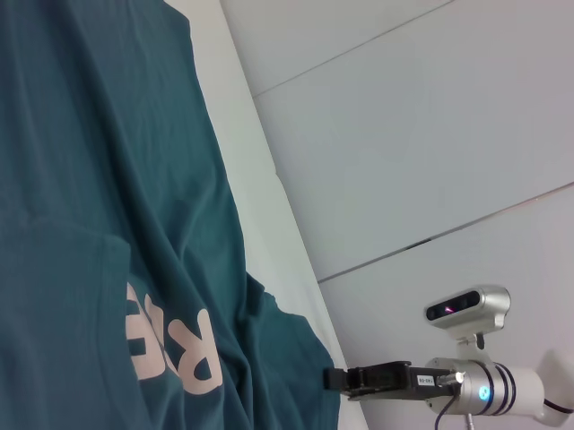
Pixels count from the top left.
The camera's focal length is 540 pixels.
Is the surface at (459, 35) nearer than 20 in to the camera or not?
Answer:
Nope.
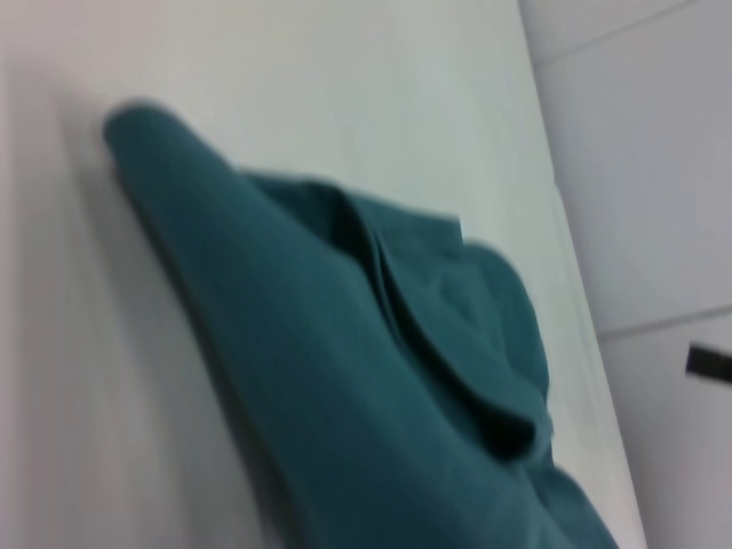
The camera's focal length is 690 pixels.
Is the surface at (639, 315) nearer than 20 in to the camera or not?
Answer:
Nope.
